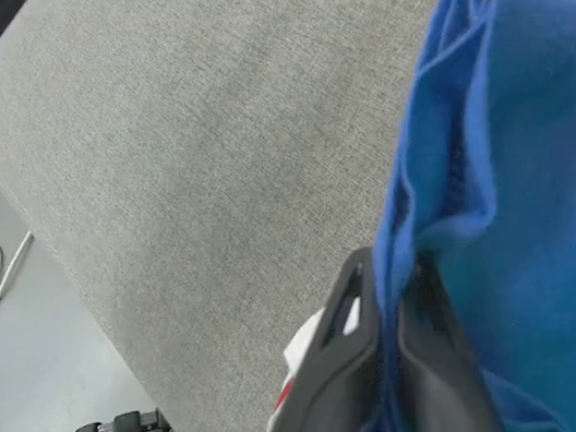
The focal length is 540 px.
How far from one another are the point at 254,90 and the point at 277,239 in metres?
0.069

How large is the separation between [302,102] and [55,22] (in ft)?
0.697

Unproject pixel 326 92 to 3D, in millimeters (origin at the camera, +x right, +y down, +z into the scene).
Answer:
(16, -50, 218)

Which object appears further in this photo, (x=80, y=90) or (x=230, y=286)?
(x=80, y=90)

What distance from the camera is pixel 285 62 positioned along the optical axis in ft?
0.769

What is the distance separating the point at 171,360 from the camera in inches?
9.46

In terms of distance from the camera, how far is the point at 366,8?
21.7 centimetres

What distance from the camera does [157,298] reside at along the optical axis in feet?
0.832

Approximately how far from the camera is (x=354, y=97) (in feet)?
0.687

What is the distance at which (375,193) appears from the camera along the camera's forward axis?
0.639 ft

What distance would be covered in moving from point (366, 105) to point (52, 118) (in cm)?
20.6

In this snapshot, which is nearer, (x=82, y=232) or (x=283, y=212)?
(x=283, y=212)

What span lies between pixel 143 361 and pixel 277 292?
0.245 feet

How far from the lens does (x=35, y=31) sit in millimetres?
370

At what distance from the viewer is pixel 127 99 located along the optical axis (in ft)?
0.972

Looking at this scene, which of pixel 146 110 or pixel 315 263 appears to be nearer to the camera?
pixel 315 263

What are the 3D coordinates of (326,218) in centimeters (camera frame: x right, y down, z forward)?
(1.5, 0.1, 20.7)
